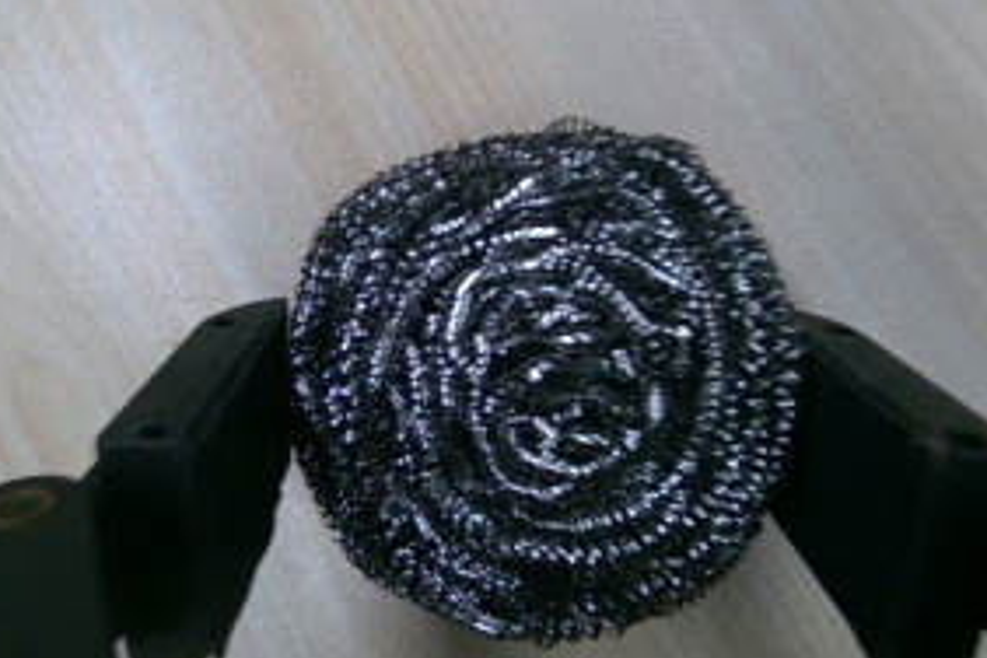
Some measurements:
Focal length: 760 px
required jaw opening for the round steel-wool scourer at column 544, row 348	5.0 centimetres
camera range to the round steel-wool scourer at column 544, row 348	7.1 centimetres
